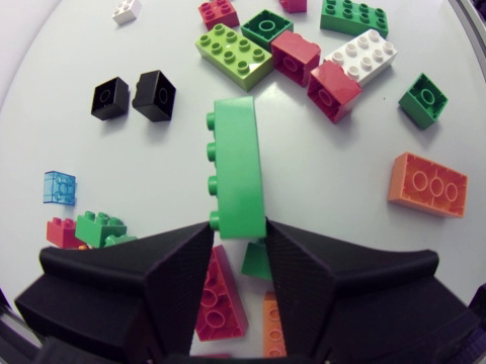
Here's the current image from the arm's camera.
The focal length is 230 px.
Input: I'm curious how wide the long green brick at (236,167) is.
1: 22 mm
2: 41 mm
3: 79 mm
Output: 1
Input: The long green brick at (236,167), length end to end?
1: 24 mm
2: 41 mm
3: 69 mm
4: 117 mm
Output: 3
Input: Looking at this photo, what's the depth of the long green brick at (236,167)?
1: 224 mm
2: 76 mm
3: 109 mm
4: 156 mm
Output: 3
